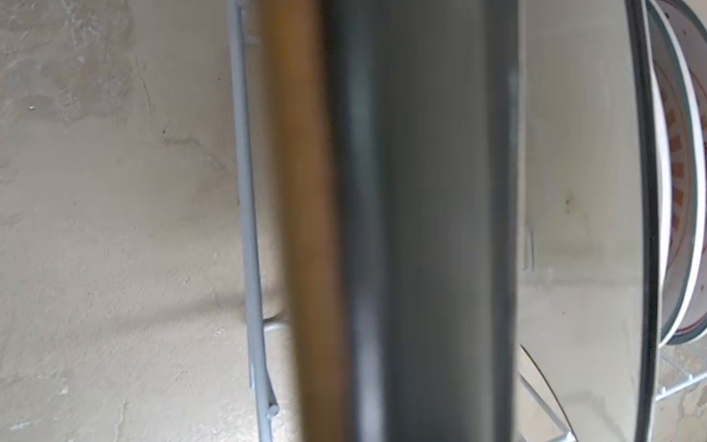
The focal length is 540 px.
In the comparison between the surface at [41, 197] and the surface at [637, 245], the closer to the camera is the surface at [637, 245].
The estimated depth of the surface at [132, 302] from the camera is 0.308 m.
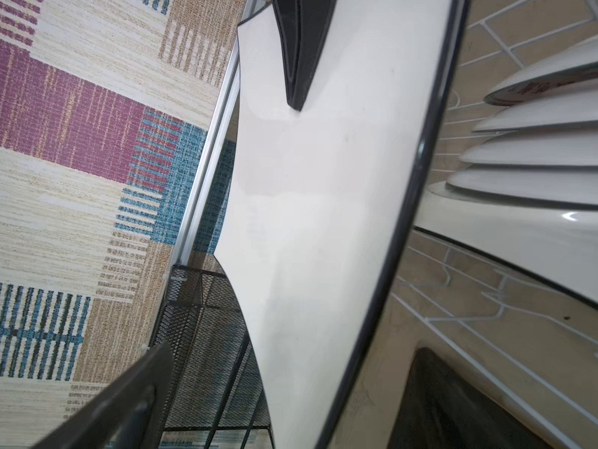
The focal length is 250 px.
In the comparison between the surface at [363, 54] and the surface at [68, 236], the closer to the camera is the surface at [363, 54].
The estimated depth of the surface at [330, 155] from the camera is 0.096 m.
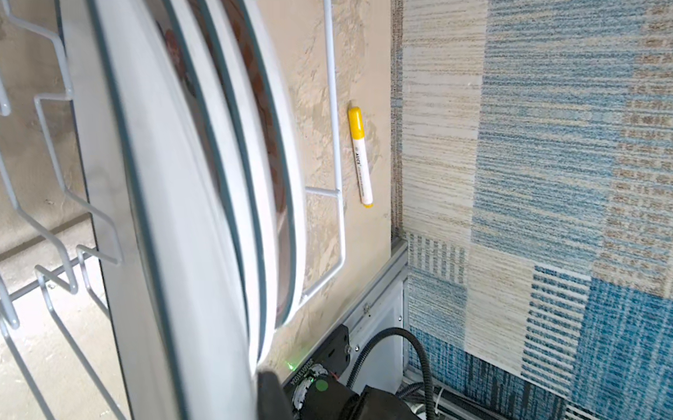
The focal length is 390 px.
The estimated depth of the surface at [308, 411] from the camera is 0.487 m.
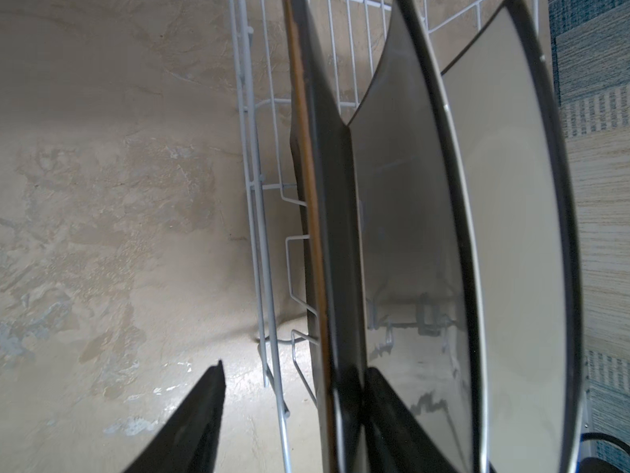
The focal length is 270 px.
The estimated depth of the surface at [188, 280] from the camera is 0.245 m.
